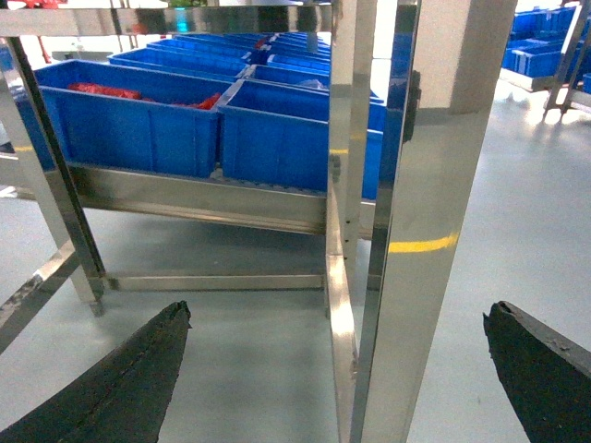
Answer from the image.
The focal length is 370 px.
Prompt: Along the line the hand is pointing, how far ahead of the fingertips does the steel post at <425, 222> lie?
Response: 0.086 metres.

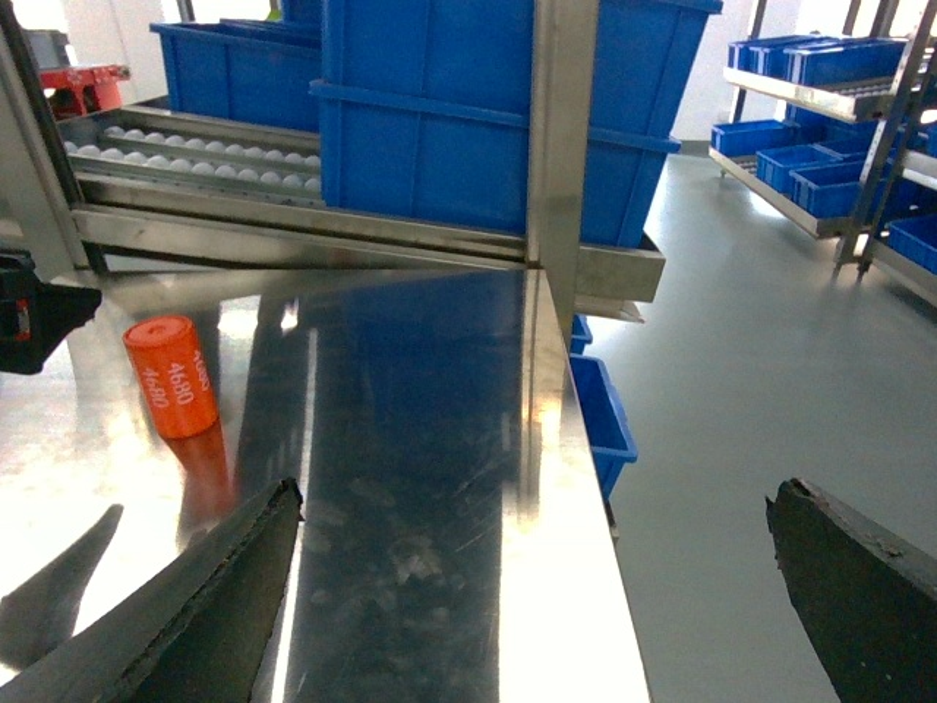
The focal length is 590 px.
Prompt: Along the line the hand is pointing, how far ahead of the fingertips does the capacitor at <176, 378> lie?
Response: 0.280 metres.

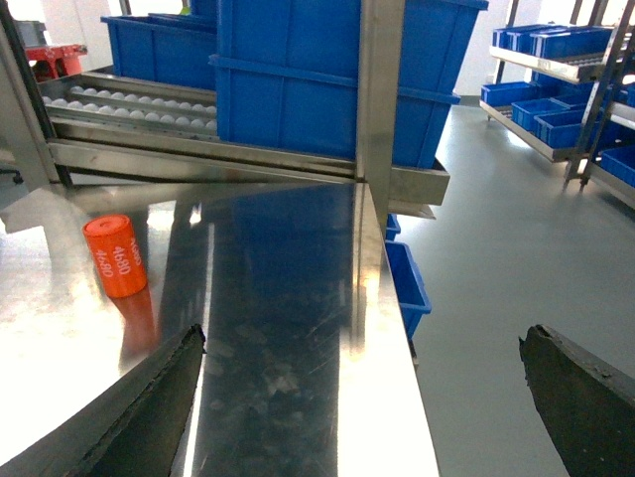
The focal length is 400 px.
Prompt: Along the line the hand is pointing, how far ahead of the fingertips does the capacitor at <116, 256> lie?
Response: 0.279 metres.

